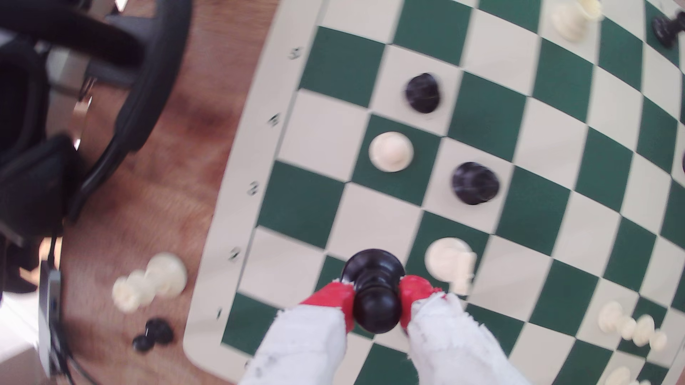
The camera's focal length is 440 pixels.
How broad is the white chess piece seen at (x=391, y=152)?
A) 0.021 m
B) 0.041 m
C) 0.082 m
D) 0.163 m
A) 0.021 m

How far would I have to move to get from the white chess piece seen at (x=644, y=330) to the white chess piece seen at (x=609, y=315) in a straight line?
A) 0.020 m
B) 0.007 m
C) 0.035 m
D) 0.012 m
C) 0.035 m

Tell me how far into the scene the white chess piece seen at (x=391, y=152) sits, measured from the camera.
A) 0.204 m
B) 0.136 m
A) 0.204 m

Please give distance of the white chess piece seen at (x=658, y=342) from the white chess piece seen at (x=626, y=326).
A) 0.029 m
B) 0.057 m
A) 0.029 m

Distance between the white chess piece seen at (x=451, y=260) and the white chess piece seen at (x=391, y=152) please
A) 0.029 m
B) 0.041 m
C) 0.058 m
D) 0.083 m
C) 0.058 m

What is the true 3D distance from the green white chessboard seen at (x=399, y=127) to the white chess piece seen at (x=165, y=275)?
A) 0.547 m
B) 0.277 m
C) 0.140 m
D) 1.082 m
C) 0.140 m

